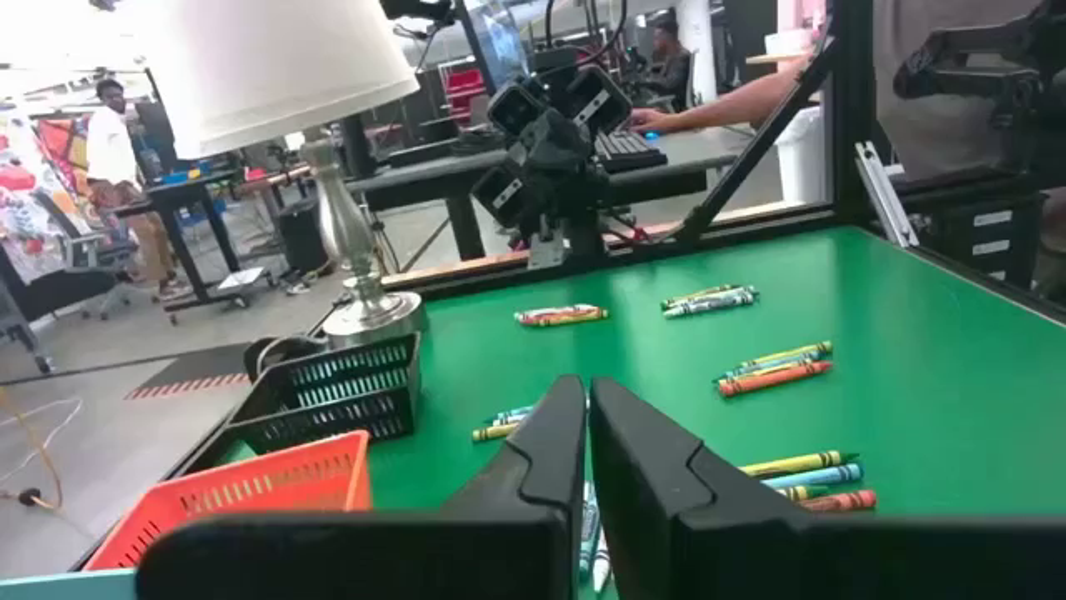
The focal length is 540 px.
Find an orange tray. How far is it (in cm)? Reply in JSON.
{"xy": [308, 477], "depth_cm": 37.4}
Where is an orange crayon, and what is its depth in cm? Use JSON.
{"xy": [730, 385], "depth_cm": 42.3}
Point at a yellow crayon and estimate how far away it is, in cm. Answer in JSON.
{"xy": [483, 432], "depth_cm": 44.0}
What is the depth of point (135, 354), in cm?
368.1
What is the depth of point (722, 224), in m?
0.77
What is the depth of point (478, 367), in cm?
55.7
